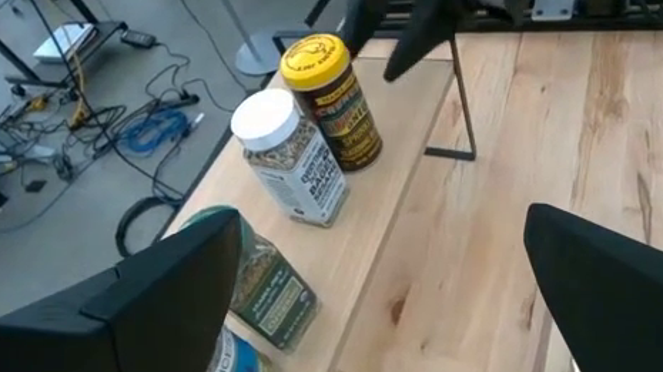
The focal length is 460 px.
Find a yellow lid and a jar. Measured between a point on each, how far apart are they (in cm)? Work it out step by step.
Yellow lid: at (317, 57), depth ≈ 32.4 cm
Jar: at (288, 156), depth ≈ 30.4 cm
Difference across the image ≈ 7.1 cm
Depth difference = 32.4 - 30.4 = 2.0 cm
Total distance = sqrt(difference across the image^2 + depth difference^2) = sqrt(7.1^2 + 2.0^2) = 7.4 cm
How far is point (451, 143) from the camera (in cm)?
57.3
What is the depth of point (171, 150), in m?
2.03
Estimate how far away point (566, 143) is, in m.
0.52
